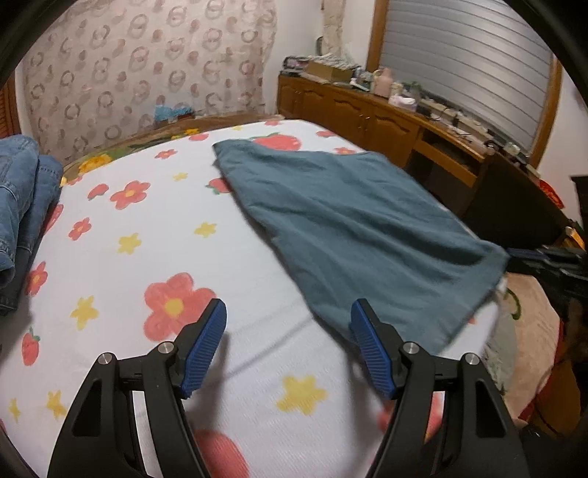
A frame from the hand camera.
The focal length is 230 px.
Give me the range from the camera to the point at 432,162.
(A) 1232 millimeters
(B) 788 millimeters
(A) 1232 millimeters
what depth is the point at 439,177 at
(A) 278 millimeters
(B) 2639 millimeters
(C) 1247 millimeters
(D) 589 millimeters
(C) 1247 millimeters
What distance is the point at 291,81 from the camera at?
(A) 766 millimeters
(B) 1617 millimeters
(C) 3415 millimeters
(B) 1617 millimeters
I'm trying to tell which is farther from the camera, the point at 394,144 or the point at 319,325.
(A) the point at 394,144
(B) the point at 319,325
(A) the point at 394,144
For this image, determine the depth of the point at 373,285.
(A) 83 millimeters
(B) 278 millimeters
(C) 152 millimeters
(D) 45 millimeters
(C) 152 millimeters
